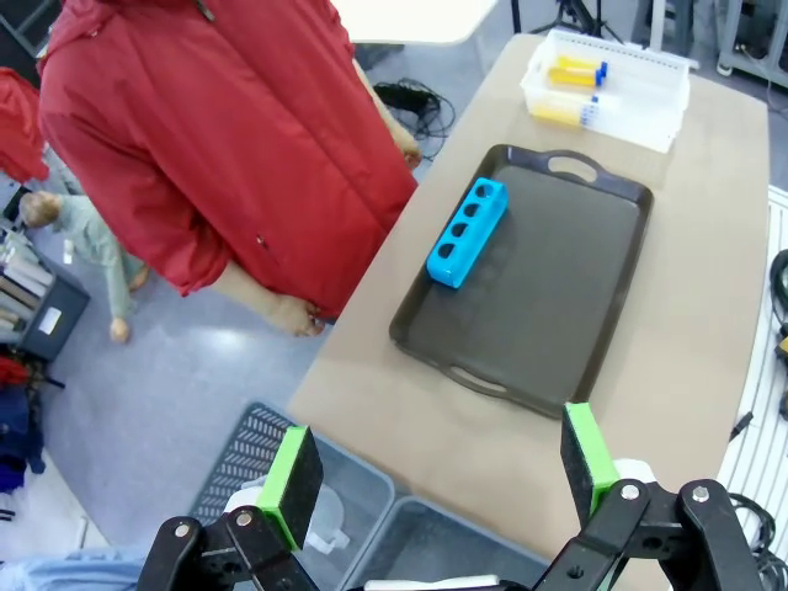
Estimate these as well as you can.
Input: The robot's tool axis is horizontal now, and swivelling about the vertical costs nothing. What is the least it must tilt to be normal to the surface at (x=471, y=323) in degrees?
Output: 89
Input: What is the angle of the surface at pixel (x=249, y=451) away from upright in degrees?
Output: 2
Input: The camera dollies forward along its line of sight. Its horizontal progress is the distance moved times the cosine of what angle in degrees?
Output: 60
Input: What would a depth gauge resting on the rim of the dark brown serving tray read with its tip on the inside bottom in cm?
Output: 2.3
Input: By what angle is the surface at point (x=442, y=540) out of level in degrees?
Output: 1
